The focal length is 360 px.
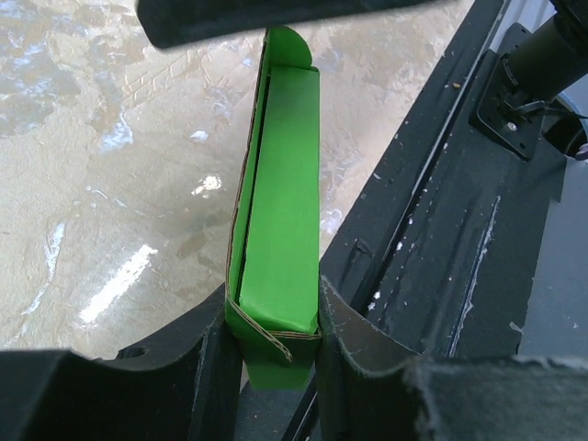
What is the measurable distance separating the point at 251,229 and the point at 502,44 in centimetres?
42.9

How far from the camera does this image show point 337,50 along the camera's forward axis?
30.3 cm

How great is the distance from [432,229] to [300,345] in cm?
19.1

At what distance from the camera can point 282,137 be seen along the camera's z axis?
0.443 ft

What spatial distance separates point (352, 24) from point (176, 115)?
0.643 feet

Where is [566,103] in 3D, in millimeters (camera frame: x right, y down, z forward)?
(307, -138, 408)

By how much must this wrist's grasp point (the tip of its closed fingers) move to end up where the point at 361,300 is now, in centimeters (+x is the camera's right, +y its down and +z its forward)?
(4.7, 2.5, 8.0)

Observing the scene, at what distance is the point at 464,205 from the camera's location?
28.3 centimetres

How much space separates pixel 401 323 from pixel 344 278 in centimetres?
4.5

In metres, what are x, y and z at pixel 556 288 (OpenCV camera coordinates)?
(0.204, 0.051, 0.282)

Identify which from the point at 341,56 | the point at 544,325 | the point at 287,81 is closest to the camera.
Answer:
the point at 287,81

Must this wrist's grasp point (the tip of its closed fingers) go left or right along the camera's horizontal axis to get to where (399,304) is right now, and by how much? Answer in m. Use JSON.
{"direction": "right", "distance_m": 0.072}

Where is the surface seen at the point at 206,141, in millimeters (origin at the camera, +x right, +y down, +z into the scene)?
(-59, -52, 226)

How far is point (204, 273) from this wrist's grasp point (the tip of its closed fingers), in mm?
65

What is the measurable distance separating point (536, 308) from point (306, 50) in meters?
0.25

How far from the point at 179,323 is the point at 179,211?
0.401 feet

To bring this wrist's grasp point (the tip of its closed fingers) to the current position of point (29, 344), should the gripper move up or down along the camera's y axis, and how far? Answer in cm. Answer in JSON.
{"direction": "down", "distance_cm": 2.9}

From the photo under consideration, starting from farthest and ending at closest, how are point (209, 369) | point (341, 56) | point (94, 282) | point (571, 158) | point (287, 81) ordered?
1. point (571, 158)
2. point (341, 56)
3. point (94, 282)
4. point (287, 81)
5. point (209, 369)

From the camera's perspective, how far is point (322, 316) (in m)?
0.10

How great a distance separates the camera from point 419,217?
0.26 m

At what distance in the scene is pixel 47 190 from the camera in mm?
182

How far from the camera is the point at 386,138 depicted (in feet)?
0.94

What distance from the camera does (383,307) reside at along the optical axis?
0.23 meters

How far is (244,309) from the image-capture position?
99 mm

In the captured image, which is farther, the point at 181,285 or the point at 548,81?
the point at 548,81

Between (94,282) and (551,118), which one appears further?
(551,118)
